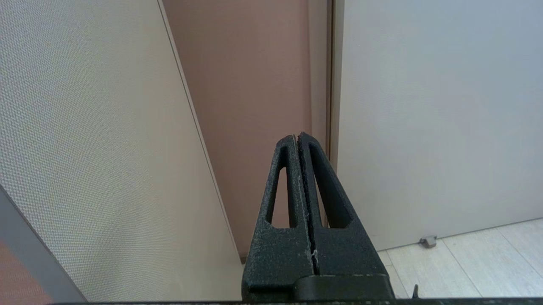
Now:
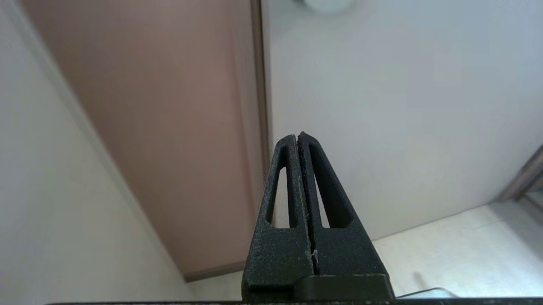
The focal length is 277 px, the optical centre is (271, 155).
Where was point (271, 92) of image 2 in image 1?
[346, 33]
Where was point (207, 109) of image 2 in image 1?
[278, 59]
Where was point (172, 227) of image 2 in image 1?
[231, 194]
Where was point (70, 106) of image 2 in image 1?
[166, 26]
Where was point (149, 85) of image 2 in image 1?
[228, 30]
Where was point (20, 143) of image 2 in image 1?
[133, 22]
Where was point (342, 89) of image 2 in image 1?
[419, 34]
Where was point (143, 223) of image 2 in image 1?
[210, 168]
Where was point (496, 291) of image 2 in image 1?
out of view
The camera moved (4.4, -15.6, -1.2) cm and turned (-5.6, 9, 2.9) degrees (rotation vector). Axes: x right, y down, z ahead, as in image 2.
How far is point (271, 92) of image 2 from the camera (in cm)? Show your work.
Match in image 1: (346, 33)
Lens distortion: small
With the camera's turn undone = (346, 33) rotated by (5.6, -9, -2.9) degrees = (296, 0)
Parallax in y = 0 - 92 = -92 px
Pixels from centre = 0 - 155 = -155 px
Depth = (focal length * move down - pixels from centre * move ahead) / parallax = (277 * (-15.6) - (-155) * (-1.2)) / (-92) = (-4321.2 - 186) / (-92) = -4507.2 / (-92) = 49.0 cm
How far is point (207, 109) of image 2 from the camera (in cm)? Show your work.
Match in image 1: (278, 59)
Lens distortion: small
With the camera's turn undone = (278, 59) rotated by (5.6, -9, -2.9) degrees = (228, 27)
Parallax in y = 27 - 109 = -82 px
Pixels from centre = 27 - 155 = -128 px
Depth = (focal length * move down - pixels from centre * move ahead) / parallax = (277 * (-15.6) - (-128) * (-1.2)) / (-82) = (-4321.2 - 153.6) / (-82) = -4474.8 / (-82) = 54.6 cm
